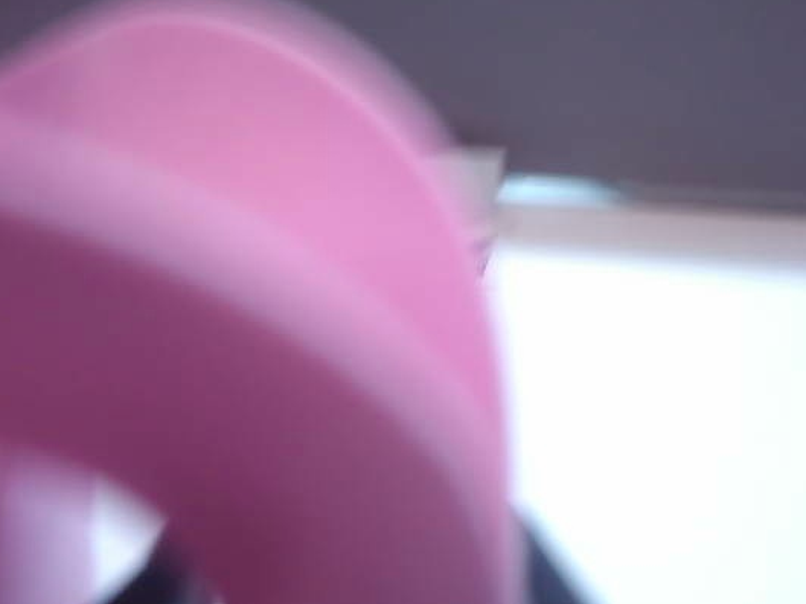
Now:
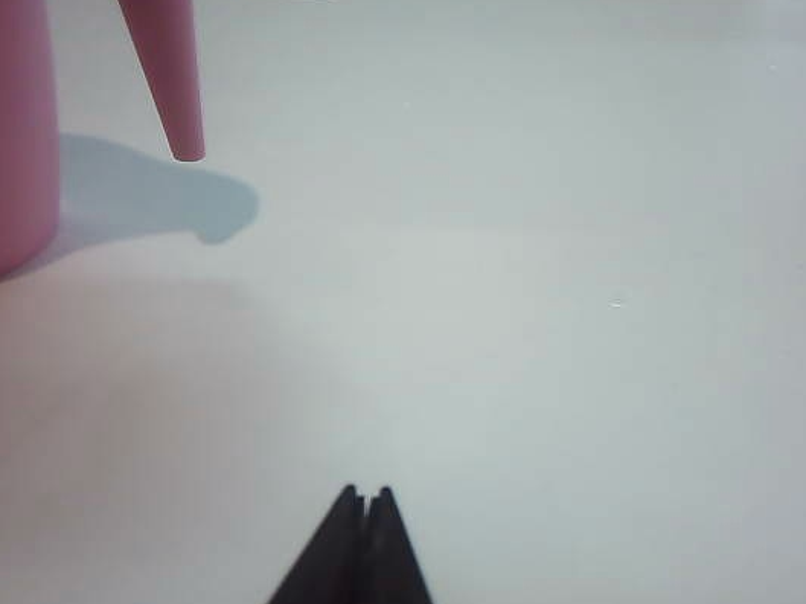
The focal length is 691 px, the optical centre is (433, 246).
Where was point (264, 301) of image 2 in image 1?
out of view
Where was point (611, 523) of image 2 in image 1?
out of view
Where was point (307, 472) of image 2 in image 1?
out of view
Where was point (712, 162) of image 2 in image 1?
out of view
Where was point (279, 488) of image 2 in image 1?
out of view
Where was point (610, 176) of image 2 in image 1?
out of view
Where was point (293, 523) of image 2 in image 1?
out of view
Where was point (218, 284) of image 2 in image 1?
out of view
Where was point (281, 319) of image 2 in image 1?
out of view
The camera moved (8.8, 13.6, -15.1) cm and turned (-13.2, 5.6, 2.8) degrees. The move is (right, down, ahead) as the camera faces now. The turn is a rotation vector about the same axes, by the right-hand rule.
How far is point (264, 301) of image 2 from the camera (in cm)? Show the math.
Match in image 1: out of view, so can't triangulate
Depth by eye ≈ 29.6 cm
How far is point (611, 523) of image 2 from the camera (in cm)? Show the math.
Match in image 1: out of view, so can't triangulate
Depth by eye ≈ 21.8 cm
